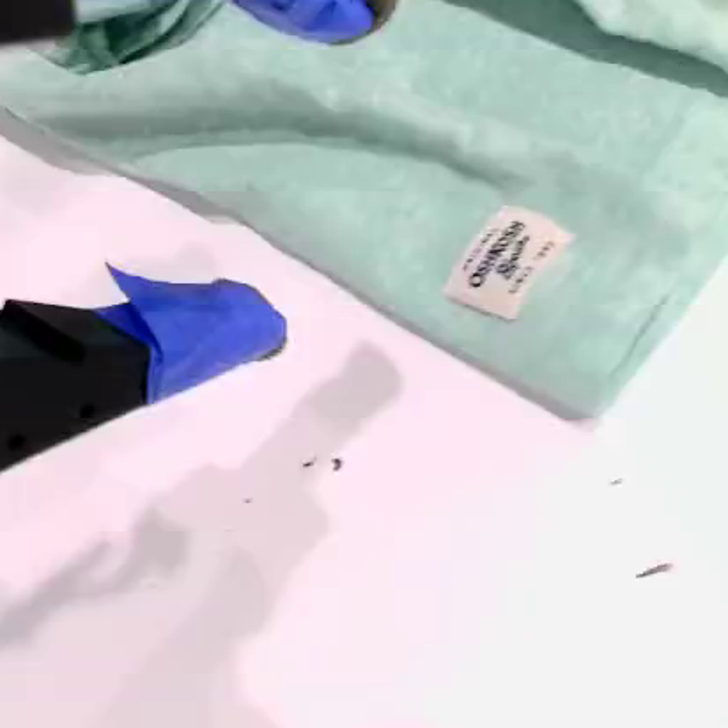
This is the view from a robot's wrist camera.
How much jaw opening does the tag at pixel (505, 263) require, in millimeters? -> 18 mm.
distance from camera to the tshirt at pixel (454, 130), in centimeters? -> 18.7 cm.
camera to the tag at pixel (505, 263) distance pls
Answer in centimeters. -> 17.7 cm.
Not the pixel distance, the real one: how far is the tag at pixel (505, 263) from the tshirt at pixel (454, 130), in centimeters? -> 4.0 cm.
